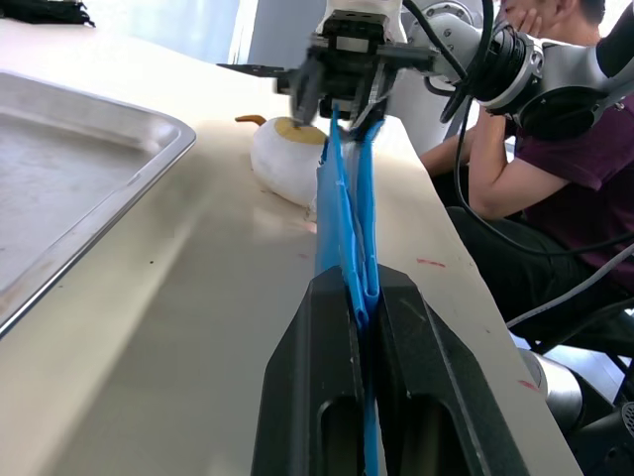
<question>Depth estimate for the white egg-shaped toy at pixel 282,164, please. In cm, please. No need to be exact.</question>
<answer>26 centimeters</answer>
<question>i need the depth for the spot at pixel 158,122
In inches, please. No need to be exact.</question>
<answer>11 inches</answer>
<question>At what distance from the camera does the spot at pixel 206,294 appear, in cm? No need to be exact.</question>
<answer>18 centimeters</answer>
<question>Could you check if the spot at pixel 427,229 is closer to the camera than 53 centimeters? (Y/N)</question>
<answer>Y</answer>
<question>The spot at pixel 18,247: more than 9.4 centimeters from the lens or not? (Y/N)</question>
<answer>Y</answer>
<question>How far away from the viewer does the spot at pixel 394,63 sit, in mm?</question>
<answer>226 millimeters</answer>
